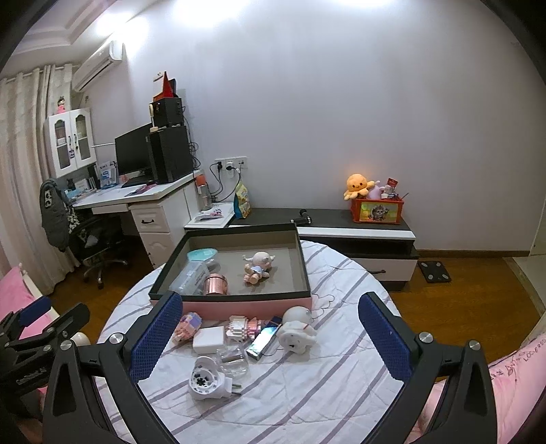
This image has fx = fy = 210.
> Camera distance of the spot at (x=217, y=158)? In millimetres, please. Answer in JSON.
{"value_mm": 1461}
> Tell me: the copper tin near (x=215, y=284) or the white figurine near (x=295, y=329), which is nearer the camera? Answer in JSON.
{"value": "white figurine"}
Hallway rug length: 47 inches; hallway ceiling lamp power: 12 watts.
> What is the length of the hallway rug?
The hallway rug is 47 inches long.
> How far apart are the spot at (x=208, y=378) and the small doll near (x=256, y=266) in real space, point to point? In millimetres, please. Answer in JSON.
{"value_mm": 236}
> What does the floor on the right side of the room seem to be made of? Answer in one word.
Wood
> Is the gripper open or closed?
The gripper is open.
> Need the closer of the orange toy box near (x=377, y=211) and the small doll near (x=256, y=266) to the camera. Answer in JSON.
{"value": "small doll"}
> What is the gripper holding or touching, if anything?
The gripper isn't holding or touching anything.
